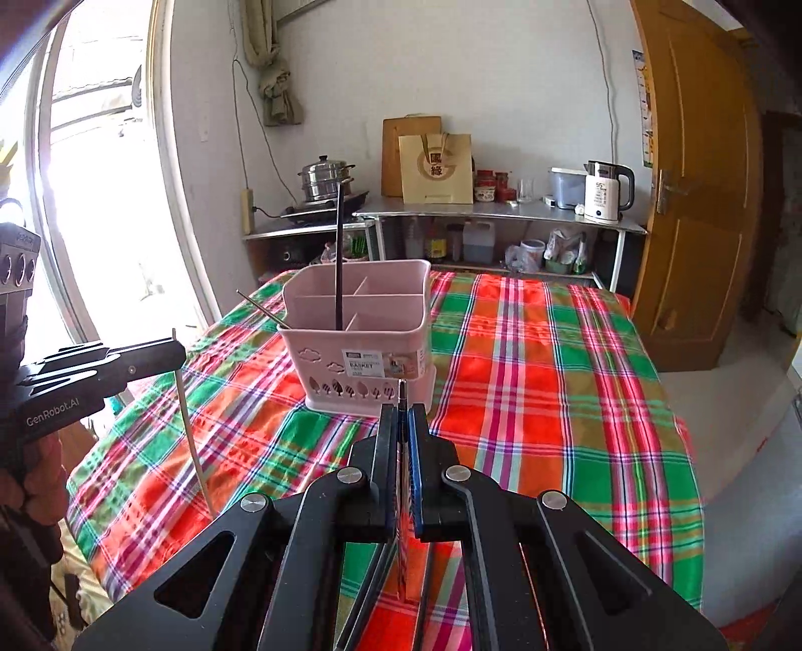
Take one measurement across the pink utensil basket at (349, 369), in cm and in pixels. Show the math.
Physical size ≈ 17.2 cm
Opposite edges: (352, 262), (360, 416)
Size in pixels = √((360 - 352)² + (416 - 262)²) = 154 px
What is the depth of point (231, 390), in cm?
37.3
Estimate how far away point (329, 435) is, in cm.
30.9
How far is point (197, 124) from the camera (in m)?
0.934
